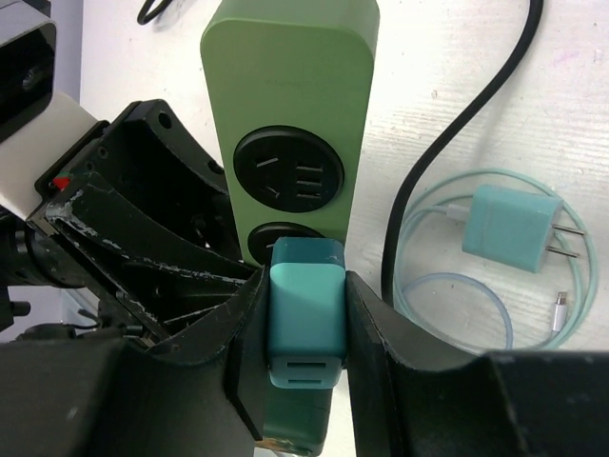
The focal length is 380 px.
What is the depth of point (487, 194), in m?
0.21
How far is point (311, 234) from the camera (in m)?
0.15
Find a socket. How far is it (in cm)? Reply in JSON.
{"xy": [288, 168], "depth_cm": 12.1}
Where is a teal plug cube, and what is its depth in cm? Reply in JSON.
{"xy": [510, 223], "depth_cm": 20.5}
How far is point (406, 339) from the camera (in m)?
0.08
